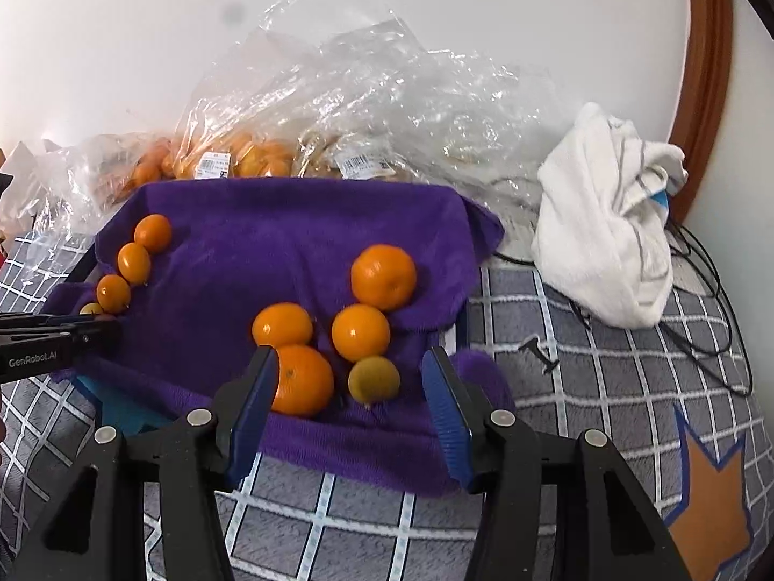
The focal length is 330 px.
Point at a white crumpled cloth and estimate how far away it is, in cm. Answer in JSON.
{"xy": [608, 215], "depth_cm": 17.4}
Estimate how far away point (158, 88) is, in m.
0.39
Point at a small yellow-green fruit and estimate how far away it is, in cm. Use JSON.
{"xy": [374, 378], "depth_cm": 16.3}
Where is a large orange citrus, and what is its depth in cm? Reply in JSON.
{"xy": [302, 380], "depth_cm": 16.0}
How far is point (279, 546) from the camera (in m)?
0.12
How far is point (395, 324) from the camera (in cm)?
20.4
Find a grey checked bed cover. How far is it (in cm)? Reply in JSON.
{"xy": [586, 388], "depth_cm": 16.3}
